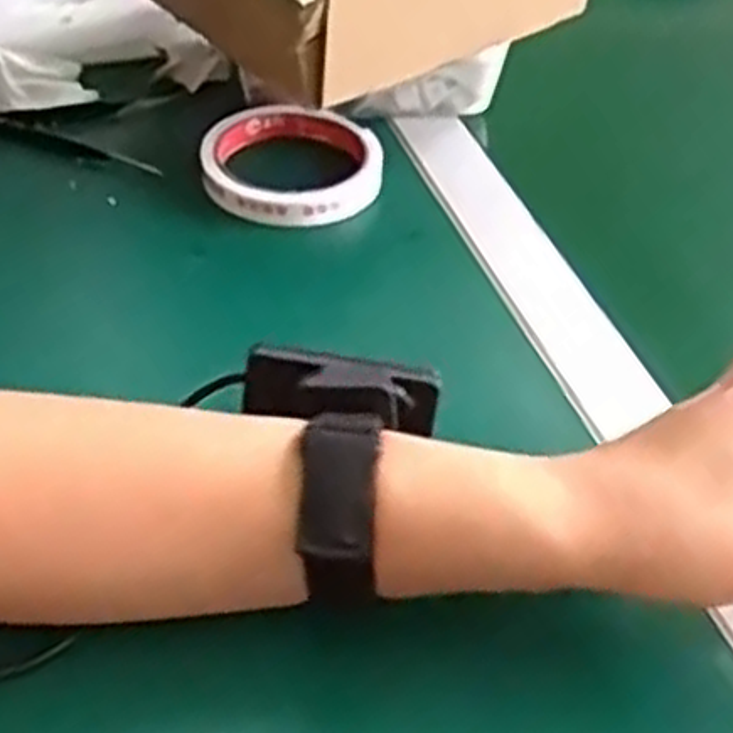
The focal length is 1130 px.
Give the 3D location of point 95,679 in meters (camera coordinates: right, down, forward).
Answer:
(-0.088, 0.102, 0.369)

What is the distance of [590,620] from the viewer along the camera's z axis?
386 millimetres

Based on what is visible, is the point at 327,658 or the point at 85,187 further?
the point at 85,187

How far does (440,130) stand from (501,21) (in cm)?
9.2

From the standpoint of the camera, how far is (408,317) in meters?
0.572

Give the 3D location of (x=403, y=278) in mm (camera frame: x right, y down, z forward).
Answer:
(19, -44, 569)

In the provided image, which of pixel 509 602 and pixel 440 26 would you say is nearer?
pixel 509 602

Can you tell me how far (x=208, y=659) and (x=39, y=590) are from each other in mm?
59

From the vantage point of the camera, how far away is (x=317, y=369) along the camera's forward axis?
1.311ft

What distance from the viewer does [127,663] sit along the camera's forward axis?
0.372m

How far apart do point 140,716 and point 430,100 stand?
1.303 ft

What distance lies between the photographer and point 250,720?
361mm

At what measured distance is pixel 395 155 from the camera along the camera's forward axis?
0.589m

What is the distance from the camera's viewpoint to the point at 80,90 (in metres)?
0.632

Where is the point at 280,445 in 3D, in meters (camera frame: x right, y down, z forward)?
(-0.027, 0.025, 0.359)

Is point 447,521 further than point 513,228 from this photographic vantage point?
No

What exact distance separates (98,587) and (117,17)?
398 millimetres

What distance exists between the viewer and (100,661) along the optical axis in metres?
0.372

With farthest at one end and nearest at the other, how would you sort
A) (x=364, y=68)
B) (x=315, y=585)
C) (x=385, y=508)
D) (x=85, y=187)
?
1. (x=85, y=187)
2. (x=364, y=68)
3. (x=315, y=585)
4. (x=385, y=508)

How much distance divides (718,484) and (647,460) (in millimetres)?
23

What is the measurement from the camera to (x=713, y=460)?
0.357 metres

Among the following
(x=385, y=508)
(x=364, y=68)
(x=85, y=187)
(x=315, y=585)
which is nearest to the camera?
(x=385, y=508)

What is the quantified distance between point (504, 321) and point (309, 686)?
27.7 cm
